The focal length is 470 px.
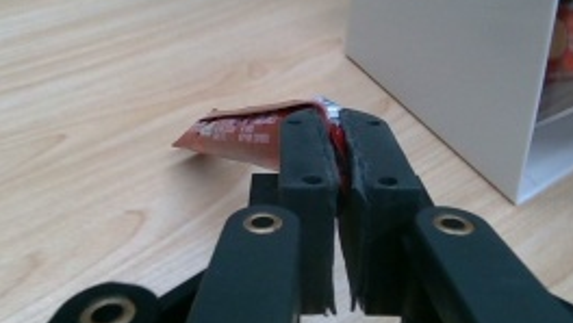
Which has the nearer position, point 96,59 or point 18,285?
point 18,285

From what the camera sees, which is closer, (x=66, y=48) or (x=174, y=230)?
(x=174, y=230)

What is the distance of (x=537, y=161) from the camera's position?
0.218m

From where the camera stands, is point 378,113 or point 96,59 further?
point 96,59

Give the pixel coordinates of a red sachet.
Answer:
(242, 128)

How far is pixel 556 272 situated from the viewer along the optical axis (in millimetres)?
184

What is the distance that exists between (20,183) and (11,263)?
0.041 metres

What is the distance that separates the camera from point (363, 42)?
0.251 m

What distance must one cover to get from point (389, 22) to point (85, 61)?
171mm

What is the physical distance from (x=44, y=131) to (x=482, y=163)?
20.8 cm

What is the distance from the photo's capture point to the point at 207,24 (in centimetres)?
29.2

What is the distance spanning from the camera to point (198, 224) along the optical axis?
197 mm

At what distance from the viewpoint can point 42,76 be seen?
0.840ft

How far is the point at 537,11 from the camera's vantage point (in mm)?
156

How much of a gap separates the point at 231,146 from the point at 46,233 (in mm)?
88

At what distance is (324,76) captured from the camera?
0.852 ft

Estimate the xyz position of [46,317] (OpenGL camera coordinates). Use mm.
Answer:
(-85, -55, -170)

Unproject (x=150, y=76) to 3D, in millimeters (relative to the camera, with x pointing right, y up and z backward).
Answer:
(-75, 47, -258)
